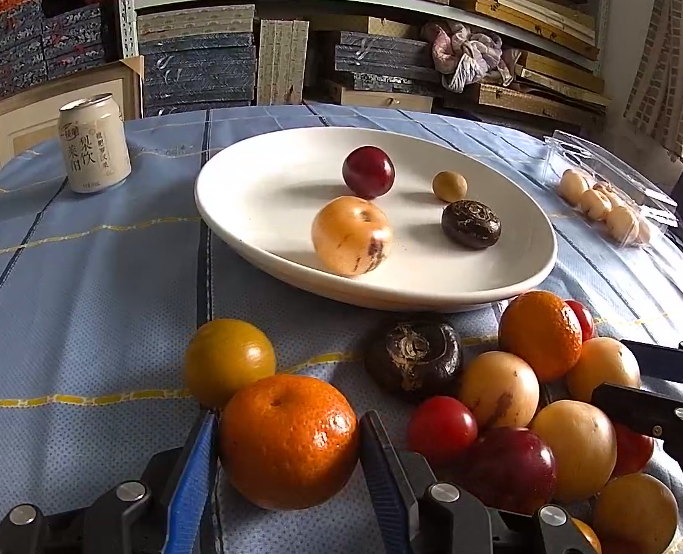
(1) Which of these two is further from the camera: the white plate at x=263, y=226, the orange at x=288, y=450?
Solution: The white plate
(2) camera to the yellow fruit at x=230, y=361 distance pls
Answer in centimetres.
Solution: 12.8 centimetres
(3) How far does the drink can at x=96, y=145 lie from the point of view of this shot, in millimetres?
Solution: 273 millimetres
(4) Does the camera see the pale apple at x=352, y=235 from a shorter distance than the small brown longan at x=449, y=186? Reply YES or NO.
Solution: YES
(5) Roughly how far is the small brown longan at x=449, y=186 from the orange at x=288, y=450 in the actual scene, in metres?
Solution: 0.262 metres
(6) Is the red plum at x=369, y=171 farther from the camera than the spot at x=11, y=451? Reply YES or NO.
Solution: YES
